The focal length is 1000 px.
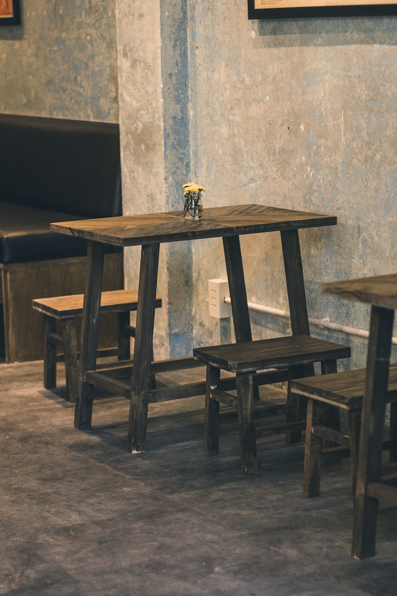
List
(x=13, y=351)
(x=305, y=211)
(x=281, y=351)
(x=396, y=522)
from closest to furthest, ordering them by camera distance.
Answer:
(x=396, y=522)
(x=281, y=351)
(x=305, y=211)
(x=13, y=351)

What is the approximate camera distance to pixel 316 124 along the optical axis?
12.7 feet

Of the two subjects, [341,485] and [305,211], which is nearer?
[341,485]

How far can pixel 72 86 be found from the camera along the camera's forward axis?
563 centimetres

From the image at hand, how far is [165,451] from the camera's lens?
137 inches

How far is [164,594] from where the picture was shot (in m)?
2.39

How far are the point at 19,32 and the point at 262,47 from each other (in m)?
2.56

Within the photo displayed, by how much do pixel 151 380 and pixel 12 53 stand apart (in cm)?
305

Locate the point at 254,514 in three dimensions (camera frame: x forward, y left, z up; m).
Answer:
(2.89, -0.16, -0.63)

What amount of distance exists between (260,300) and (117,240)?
123 cm

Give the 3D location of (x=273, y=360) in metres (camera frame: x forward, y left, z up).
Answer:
(3.26, -0.24, -0.20)

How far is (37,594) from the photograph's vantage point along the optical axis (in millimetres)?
2417

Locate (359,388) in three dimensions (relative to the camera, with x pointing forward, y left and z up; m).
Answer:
(2.89, -0.47, -0.26)

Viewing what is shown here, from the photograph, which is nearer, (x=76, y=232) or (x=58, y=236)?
(x=76, y=232)

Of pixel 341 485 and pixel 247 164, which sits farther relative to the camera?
pixel 247 164

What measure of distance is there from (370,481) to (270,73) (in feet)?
6.81

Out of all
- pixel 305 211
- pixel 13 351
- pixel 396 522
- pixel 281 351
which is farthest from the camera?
pixel 13 351

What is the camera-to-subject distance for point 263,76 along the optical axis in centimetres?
413

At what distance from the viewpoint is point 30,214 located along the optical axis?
527cm

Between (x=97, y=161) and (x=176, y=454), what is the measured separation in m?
2.13

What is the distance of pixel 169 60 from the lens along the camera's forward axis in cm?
446

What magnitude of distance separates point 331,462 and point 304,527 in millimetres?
570

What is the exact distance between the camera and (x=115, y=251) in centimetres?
498
